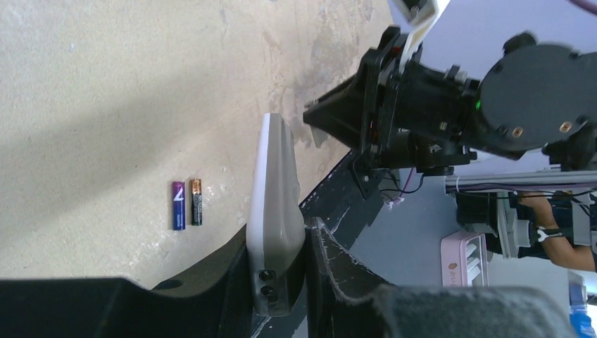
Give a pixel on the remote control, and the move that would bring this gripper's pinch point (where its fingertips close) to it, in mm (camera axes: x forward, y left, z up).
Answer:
(274, 190), offset (-23, 4, 16)

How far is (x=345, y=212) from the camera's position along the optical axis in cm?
45.4

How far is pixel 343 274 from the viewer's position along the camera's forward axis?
0.266 feet

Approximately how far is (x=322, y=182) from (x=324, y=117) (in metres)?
0.125

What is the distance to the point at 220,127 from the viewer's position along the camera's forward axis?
1.013ft

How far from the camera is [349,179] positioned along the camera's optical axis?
1.544 ft

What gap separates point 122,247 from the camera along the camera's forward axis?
9.29 inches

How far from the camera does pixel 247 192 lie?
33.0 centimetres

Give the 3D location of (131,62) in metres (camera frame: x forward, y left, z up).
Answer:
(0.249, 0.143, 0.091)

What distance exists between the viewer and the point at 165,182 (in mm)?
264

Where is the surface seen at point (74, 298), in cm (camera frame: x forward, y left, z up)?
(3.2, 2.5, -1.4)

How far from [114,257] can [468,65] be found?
719 mm

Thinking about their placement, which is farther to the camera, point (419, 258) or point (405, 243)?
point (419, 258)

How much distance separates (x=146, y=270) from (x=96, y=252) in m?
0.041

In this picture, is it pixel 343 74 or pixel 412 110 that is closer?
pixel 412 110

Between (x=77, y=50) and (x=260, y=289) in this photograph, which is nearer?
(x=260, y=289)

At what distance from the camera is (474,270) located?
0.760 m

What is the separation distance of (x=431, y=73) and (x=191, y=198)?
0.781 feet
